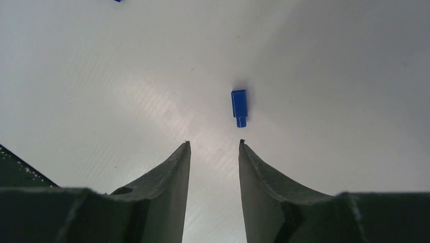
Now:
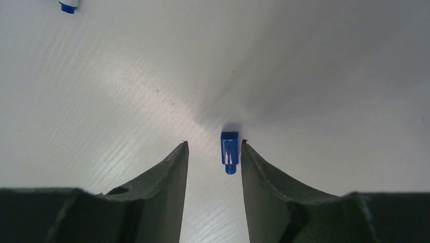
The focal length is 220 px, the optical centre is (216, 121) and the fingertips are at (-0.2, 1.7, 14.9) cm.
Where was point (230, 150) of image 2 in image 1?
[240, 102]
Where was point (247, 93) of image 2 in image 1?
[252, 53]
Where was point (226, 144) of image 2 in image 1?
[236, 97]
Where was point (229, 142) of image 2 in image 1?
[238, 94]
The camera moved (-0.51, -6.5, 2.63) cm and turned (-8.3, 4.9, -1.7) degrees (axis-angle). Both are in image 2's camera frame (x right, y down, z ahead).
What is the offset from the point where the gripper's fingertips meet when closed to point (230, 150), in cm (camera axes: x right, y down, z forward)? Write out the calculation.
In image 1: (240, 102)
Lens distortion: small
Without the rotation = (240, 102) rotated by (8.3, -4.9, 1.7) degrees = (222, 70)
Parallax in y = 70 - 150 = -80 px
Pixels from centre = 70 - 121 = -51 px
Depth = (focal length × move down - pixels from centre × move ahead) / parallax = (220 × (-6.5) - (-51) × 2.63) / (-80) = (-1430 - (-134.13)) / (-80) = -1295.87 / (-80) = 16.2 cm
Right of the camera = (x - centre x) × depth / focal length = (230 - 216) × 16.2 / 220 = 1.0 cm
Down from the camera = (y - centre y) × depth / focal length = (150 - 121) × 16.2 / 220 = 2.1 cm
From the fingertips = (right, down, depth) - fingertips = (1.0, 2.1, 16.2) - (-0.2, 1.7, 14.9) = (1.2, 0.4, 1.3) cm
If I closed now, would that point be between the fingertips? maybe
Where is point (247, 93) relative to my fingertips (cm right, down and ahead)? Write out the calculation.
In image 1: (252, 53)
Lens distortion: small
Without the rotation = (252, 53) rotated by (8.3, -4.9, 1.7) degrees = (237, 18)
Parallax in y = 18 - 93 = -75 px
Pixels from centre = 18 - 121 = -103 px
Depth = (focal length × move down - pixels from centre × move ahead) / parallax = (220 × (-6.5) - (-103) × 2.63) / (-75) = (-1430 - (-270.89)) / (-75) = -1159.11 / (-75) = 15.5 cm
Right of the camera = (x - centre x) × depth / focal length = (247 - 216) × 15.5 / 220 = 2.2 cm
Down from the camera = (y - centre y) × depth / focal length = (93 - 121) × 15.5 / 220 = -2.0 cm
From the fingertips = (right, down, depth) - fingertips = (2.2, -2.0, 15.5) - (-0.2, 1.7, 14.9) = (2.4, -3.7, 0.6) cm
If I closed now, would that point be between the fingertips? no
